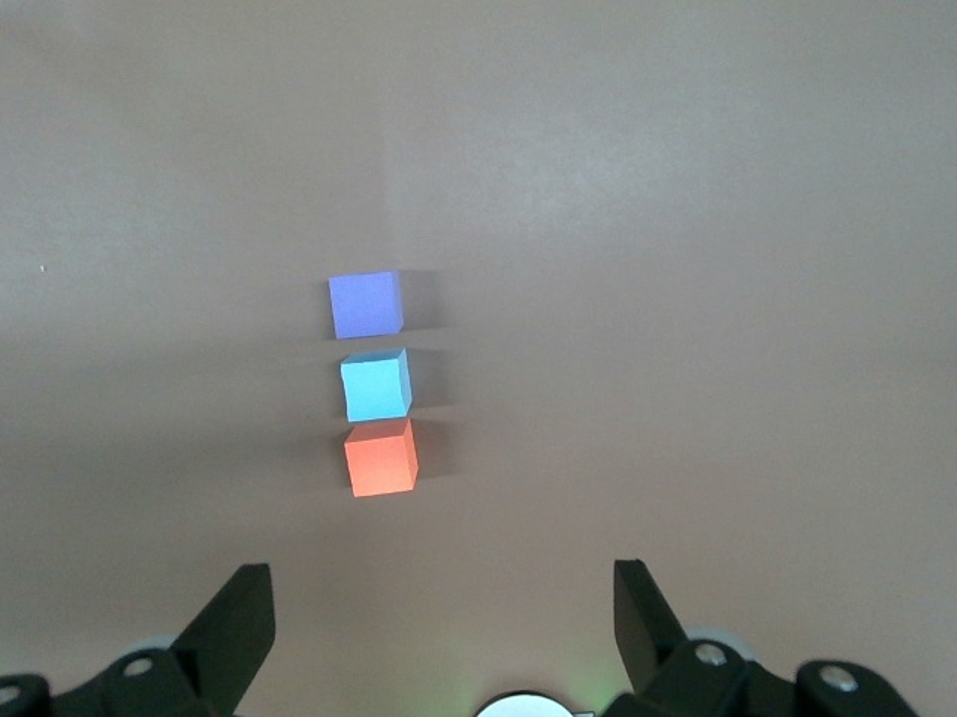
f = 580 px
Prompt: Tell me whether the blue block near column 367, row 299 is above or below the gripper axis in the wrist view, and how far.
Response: Up: 7.3 centimeters

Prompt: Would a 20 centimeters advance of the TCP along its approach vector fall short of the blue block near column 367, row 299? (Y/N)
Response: Y

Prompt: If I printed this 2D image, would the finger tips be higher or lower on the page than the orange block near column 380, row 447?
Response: Lower

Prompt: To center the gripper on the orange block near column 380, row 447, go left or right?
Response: Left

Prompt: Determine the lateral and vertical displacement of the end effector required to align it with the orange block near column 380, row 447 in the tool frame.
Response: Left: 8.8 centimeters / down: 7.7 centimeters

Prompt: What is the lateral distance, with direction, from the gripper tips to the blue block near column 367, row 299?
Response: Left: 9.6 centimeters

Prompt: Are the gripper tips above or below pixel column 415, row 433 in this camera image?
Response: Below

